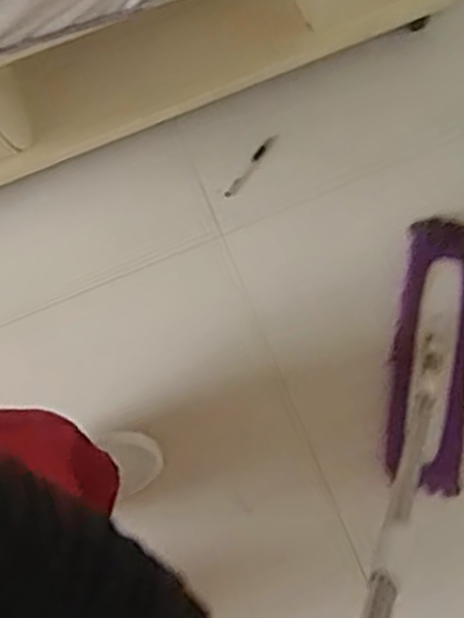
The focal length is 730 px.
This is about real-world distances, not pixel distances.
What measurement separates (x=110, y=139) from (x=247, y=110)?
246 millimetres

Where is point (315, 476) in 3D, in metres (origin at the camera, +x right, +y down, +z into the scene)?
(0.133, 0.254, 1.215)

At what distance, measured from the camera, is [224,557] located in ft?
3.97

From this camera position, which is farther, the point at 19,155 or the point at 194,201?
the point at 194,201

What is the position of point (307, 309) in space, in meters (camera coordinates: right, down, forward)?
(0.129, -0.003, 1.265)

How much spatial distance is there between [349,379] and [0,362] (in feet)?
1.89

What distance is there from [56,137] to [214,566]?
2.312 feet

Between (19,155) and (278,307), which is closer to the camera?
(19,155)

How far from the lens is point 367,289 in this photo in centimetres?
125.6

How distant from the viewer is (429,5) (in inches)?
46.02

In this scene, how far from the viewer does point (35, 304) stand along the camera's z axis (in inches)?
48.91

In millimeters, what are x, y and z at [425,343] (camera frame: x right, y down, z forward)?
(305, 50, 1168)

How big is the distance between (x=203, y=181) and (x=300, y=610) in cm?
66.9

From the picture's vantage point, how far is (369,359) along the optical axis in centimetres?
123.8

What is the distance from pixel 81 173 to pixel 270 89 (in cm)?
36.1

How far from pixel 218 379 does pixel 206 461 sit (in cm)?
13.0

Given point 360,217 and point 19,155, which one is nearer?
point 19,155

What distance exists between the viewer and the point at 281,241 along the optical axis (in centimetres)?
127.3

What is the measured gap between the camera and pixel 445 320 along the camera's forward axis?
117.4 centimetres

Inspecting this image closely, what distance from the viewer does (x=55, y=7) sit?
729 millimetres

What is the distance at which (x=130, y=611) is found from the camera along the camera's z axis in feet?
1.14
